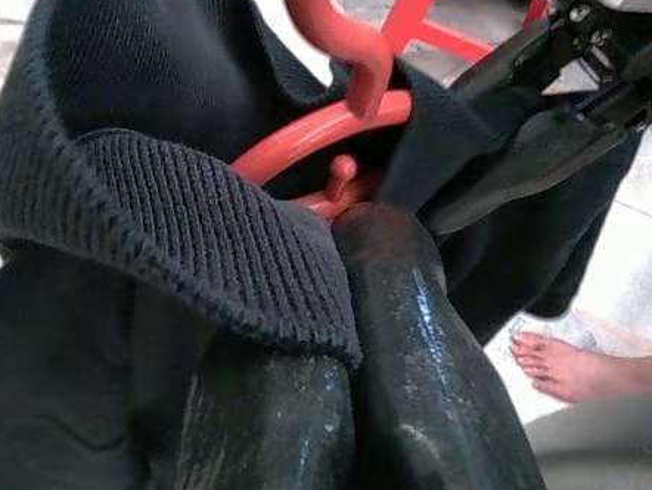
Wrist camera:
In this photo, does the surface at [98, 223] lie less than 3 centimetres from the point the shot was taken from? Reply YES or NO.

NO

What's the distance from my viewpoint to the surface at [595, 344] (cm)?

98.2 centimetres

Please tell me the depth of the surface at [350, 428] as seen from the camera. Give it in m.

0.057 metres

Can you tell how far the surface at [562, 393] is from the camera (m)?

0.895 metres

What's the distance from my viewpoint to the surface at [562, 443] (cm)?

38.4 centimetres

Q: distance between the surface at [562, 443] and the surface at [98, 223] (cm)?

38.4 centimetres

